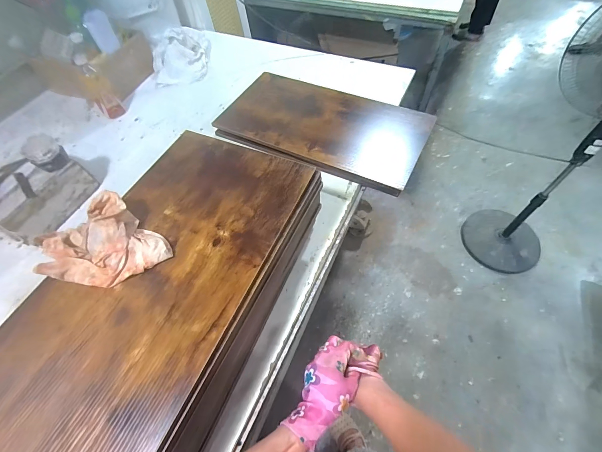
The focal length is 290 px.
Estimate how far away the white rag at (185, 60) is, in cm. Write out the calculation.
Edges: (181, 26), (181, 84)
True size: about 20.2 cm
Size in pixels = 84 - 26 = 58 px
Depth = focal length * true size / size in pixels = 290 * 20.2 / 58 = 101.0 cm
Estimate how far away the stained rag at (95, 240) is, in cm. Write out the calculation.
Edges: (36, 273), (124, 202)
True size: about 15.8 cm
Size in pixels = sqrt((124 - 36)^2 + (273 - 202)^2) = 113 px
Depth = focal length * true size / size in pixels = 290 * 15.8 / 113 = 40.5 cm
